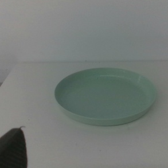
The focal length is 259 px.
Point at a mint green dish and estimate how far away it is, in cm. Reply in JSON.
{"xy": [105, 96], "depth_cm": 48.0}
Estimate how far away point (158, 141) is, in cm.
37.2
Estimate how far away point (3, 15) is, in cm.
58.3
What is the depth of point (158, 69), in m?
0.589
